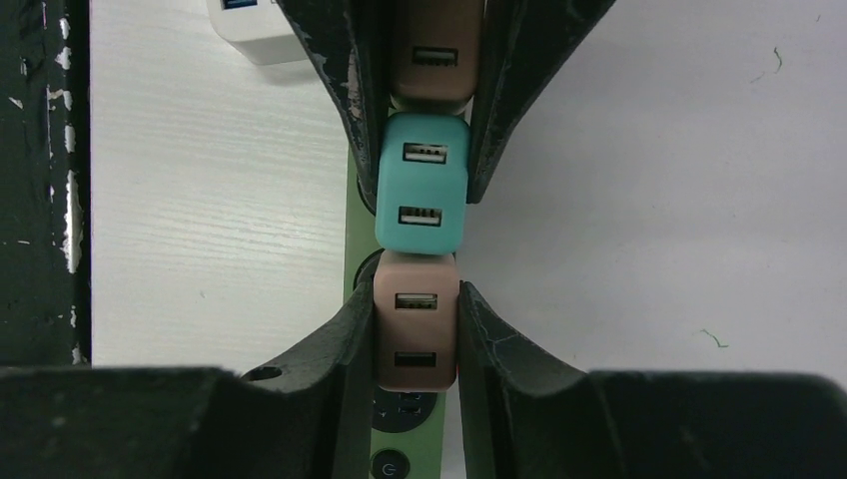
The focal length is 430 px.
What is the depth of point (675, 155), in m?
0.20
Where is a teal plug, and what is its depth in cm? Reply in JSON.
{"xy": [422, 187], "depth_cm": 12.0}
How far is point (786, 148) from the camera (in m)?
0.20
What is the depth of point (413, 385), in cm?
13.0
